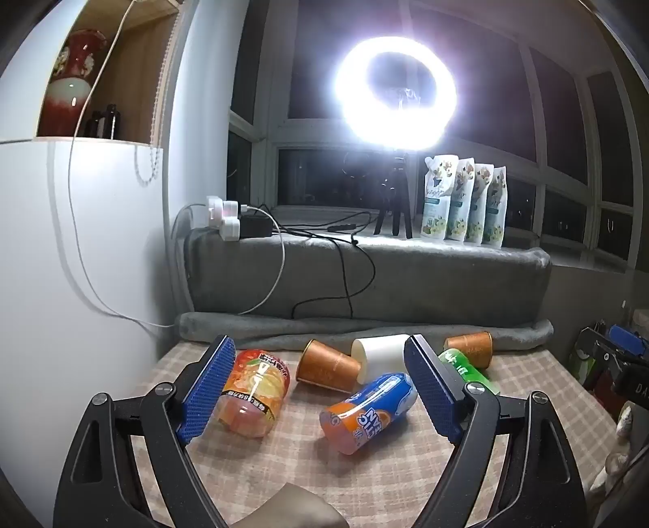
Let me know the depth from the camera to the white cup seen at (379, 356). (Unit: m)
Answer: 0.337
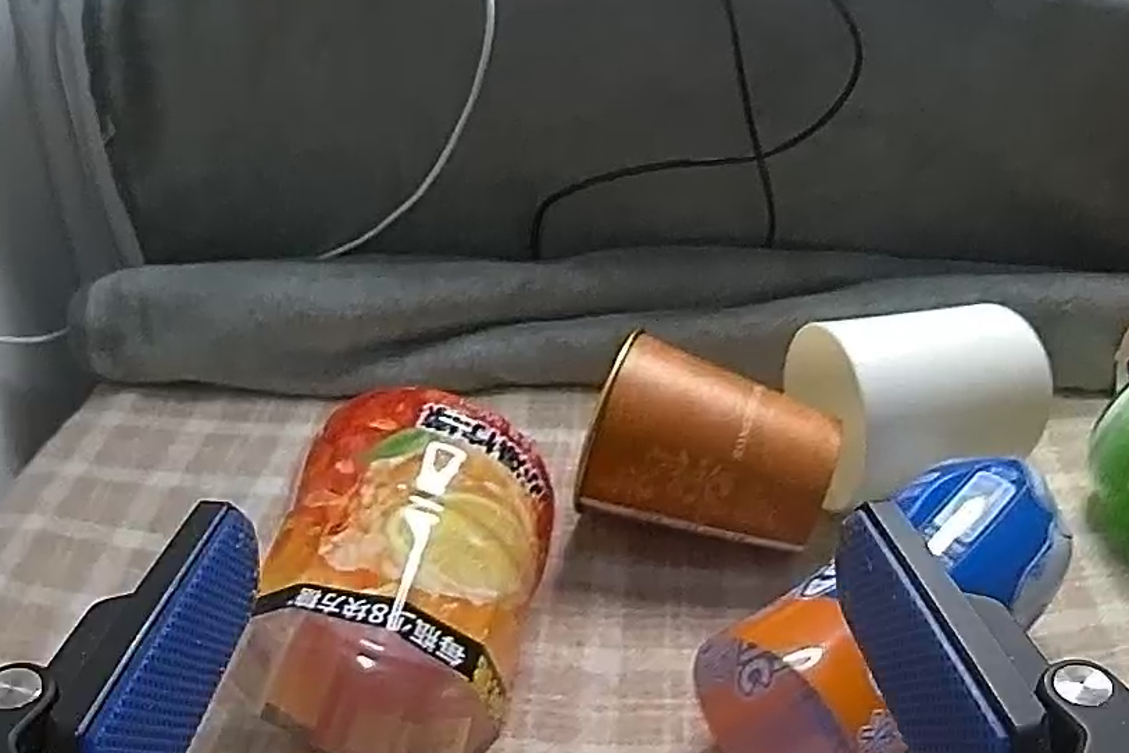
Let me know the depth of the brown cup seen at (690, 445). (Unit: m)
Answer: 0.275
